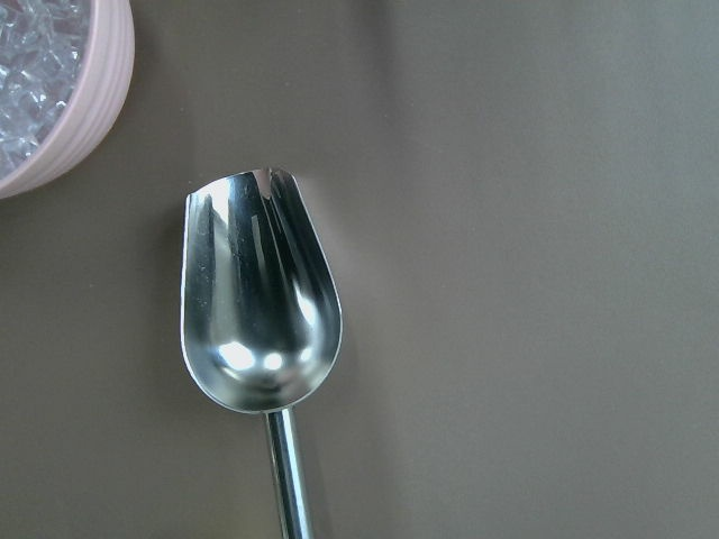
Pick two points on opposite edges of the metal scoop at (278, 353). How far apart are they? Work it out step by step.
True size ~ 9.1 cm
Edges: (183, 353), (336, 353)
Apparent size = 336 - 183 = 153 px
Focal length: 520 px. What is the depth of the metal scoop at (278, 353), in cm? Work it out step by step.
Depth = focal length * true size / apparent size = 520 * 9.1 / 153 = 30.9 cm
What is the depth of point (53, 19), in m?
0.293
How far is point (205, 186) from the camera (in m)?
0.321
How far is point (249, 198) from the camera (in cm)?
32.1
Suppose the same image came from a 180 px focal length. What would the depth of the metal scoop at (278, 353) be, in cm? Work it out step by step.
Depth = focal length * true size / apparent size = 180 * 9.1 / 153 = 10.7 cm
